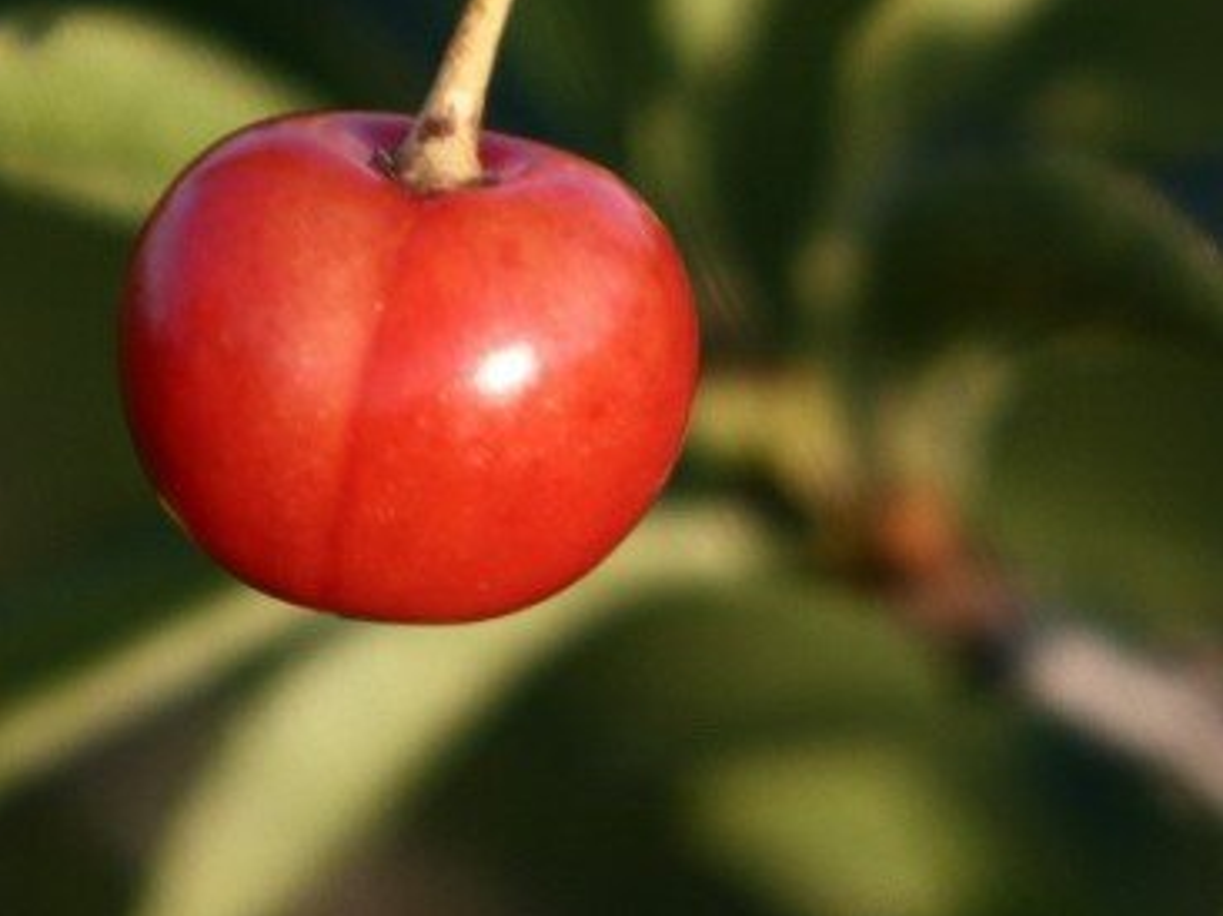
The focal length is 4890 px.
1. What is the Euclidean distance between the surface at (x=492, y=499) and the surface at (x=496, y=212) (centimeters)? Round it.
1 cm
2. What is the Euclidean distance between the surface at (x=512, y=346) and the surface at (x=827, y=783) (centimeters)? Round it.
10 cm
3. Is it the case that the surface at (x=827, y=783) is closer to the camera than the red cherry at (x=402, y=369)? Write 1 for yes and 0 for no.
0
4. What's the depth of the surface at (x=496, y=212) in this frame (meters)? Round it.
0.15 m
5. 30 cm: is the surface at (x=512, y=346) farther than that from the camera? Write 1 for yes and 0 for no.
0
